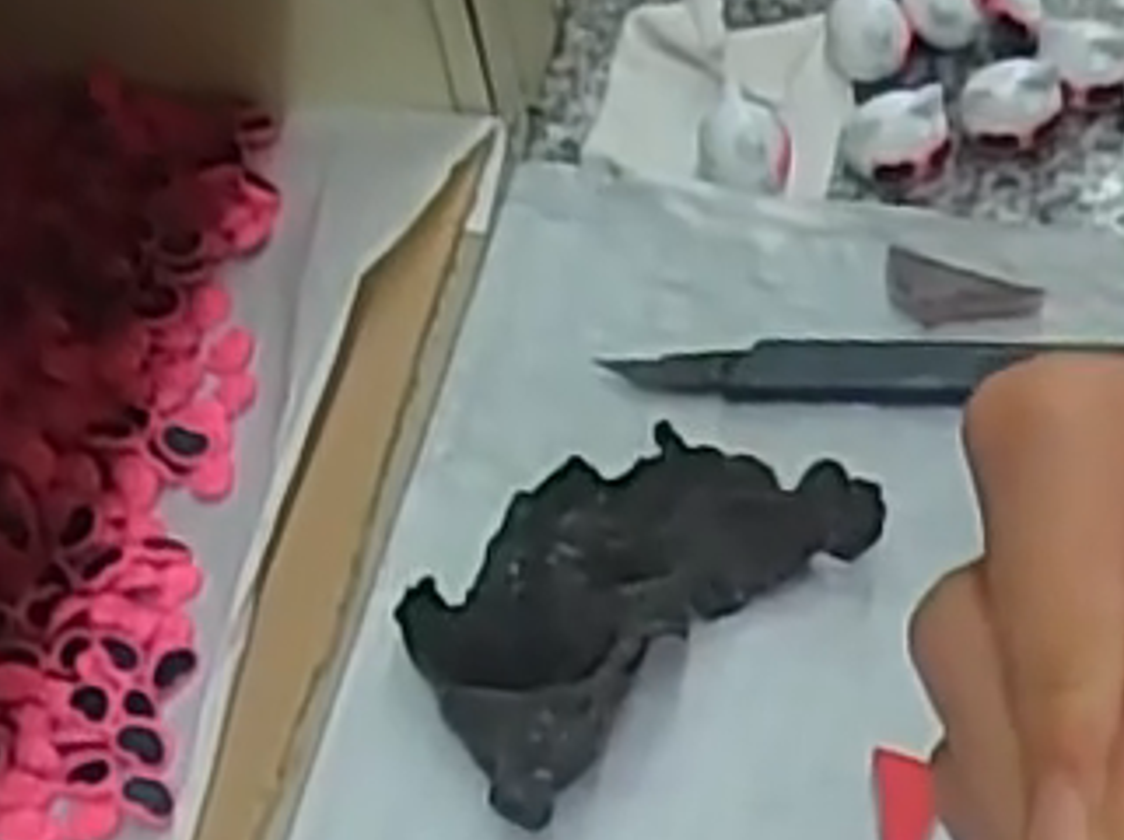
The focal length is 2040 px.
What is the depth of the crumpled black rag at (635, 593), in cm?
43.1
